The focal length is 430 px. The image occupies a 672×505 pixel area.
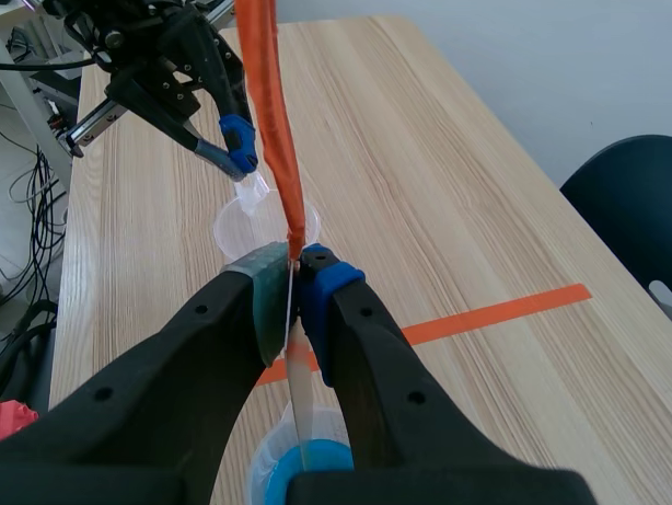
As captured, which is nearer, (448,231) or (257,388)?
(257,388)

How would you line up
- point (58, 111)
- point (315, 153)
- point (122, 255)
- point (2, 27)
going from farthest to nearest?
point (58, 111) > point (2, 27) > point (315, 153) > point (122, 255)

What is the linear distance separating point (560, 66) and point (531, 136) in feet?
0.601

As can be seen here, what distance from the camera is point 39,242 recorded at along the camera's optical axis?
4.103 ft

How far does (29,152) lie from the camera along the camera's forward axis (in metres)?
1.591

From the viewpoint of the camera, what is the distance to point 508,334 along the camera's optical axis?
1.391ft

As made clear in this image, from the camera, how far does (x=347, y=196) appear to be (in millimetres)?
540

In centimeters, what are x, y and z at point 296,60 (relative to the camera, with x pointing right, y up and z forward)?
(-6.9, 33.1, 73.7)

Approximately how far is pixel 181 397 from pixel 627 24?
1.035 m

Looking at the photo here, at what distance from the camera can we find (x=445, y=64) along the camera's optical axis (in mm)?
748

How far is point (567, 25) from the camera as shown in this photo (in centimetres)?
86.2

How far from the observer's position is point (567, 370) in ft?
1.322

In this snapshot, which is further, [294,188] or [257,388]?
[257,388]

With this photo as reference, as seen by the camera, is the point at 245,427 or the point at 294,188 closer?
the point at 294,188

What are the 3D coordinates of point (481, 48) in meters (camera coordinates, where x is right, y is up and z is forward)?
(0.342, 0.480, 0.999)

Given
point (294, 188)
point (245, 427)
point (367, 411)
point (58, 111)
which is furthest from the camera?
point (58, 111)

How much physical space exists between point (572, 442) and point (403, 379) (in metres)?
0.379

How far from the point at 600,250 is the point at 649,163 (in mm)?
140

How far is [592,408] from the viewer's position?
1.251ft

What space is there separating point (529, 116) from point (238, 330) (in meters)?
1.111

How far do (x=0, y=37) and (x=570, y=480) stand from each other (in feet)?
3.575

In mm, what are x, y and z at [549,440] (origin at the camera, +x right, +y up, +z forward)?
(184, -162, 364)

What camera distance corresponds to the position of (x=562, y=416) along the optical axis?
14.82 inches
